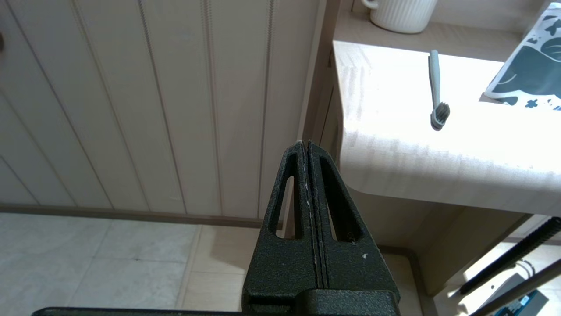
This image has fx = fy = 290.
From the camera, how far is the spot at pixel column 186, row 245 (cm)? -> Approximately 102.9cm.
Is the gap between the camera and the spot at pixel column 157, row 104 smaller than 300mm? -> no
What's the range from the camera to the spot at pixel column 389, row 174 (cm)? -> Approximately 26.2cm.
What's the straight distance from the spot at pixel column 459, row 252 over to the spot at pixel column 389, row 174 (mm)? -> Approximately 723mm.
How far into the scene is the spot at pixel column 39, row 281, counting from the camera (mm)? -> About 915mm.
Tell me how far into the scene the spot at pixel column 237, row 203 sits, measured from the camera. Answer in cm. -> Its depth is about 101.5cm.
